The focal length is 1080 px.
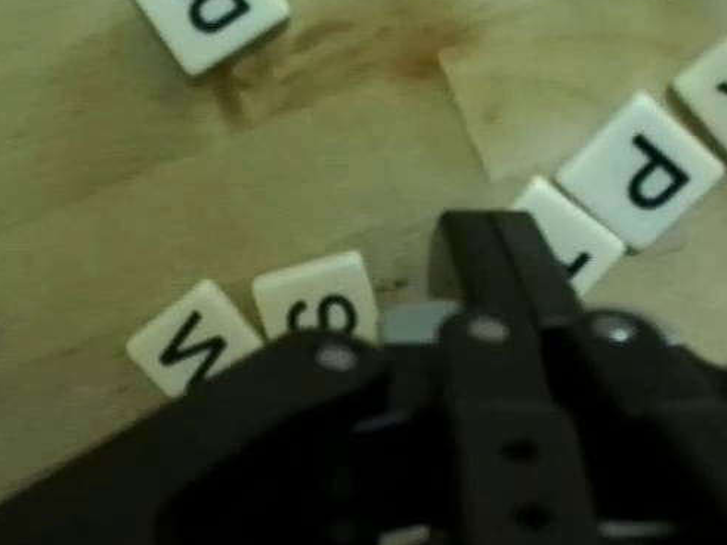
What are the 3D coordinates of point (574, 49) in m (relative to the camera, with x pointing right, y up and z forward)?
(0.032, 0.034, 0.165)

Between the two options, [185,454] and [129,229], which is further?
[129,229]

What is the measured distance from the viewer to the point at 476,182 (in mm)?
173

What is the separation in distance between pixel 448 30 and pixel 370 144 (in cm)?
2.2

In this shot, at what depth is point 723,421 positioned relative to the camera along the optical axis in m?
0.106

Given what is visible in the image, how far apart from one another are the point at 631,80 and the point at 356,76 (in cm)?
4.2

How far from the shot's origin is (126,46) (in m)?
0.164

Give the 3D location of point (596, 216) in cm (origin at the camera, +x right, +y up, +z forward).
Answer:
(3.6, 0.9, 17.3)

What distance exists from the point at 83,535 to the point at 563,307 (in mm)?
70

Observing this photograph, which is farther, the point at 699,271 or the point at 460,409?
the point at 699,271

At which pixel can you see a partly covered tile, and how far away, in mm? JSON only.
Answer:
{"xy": [318, 293], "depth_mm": 177}

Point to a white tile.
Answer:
(569, 232)

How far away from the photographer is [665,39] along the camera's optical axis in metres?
0.165

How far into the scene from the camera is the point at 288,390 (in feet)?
0.378

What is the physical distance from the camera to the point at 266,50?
0.541ft

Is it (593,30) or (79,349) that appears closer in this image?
(593,30)

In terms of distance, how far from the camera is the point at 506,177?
6.82 inches

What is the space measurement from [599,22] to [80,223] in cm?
8.8

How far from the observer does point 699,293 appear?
0.594ft
